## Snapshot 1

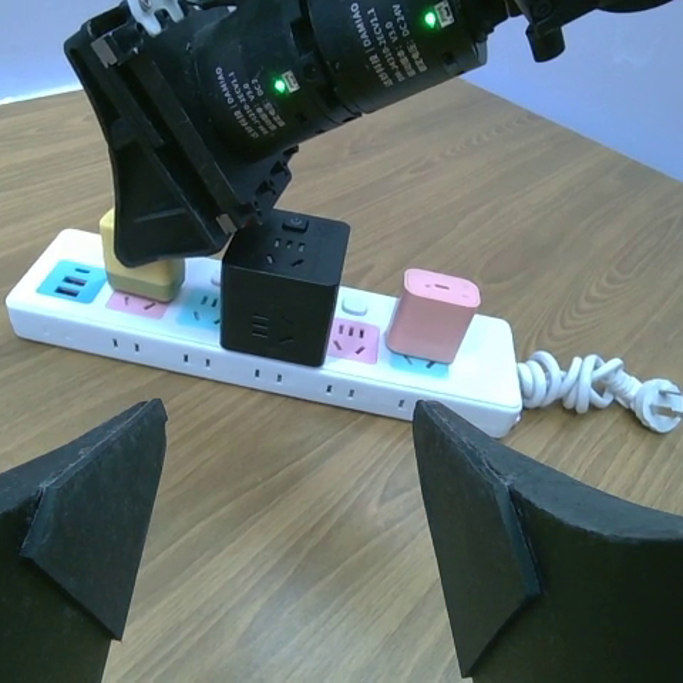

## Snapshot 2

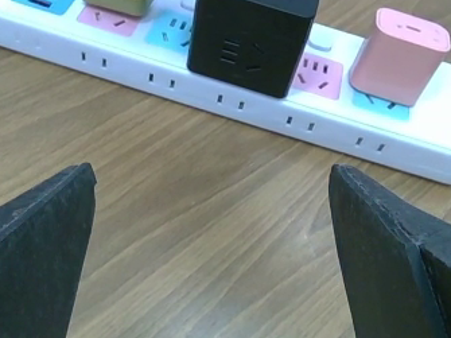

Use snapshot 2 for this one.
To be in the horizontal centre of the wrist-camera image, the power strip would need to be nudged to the right.
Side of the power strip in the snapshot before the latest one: left.
